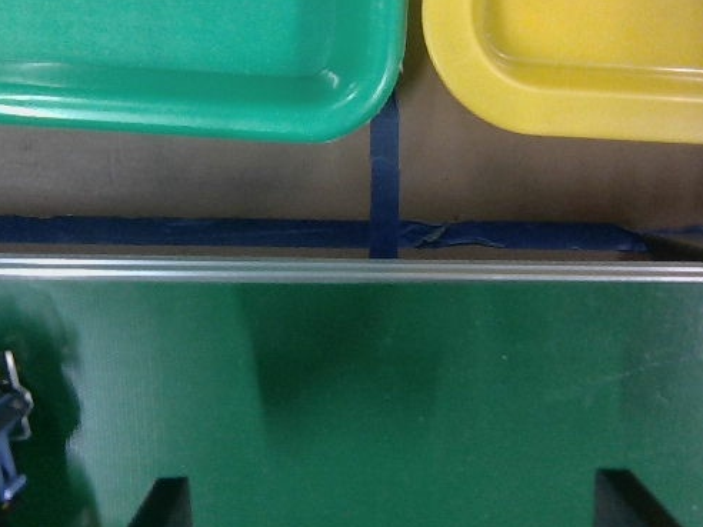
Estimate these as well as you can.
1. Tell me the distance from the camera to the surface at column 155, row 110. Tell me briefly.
Roughly 19.7 centimetres from the viewpoint.
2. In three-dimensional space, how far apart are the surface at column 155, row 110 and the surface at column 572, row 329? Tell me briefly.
They're about 13.3 centimetres apart.
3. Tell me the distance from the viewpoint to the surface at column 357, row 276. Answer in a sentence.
The camera is 16.6 centimetres from the surface at column 357, row 276.
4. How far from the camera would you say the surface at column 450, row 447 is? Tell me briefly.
It's 17.7 centimetres away.
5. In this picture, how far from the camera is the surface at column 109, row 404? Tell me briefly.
Depth: 17.2 centimetres.
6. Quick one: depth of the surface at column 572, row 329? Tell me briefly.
It's roughly 17.1 centimetres from the lens.
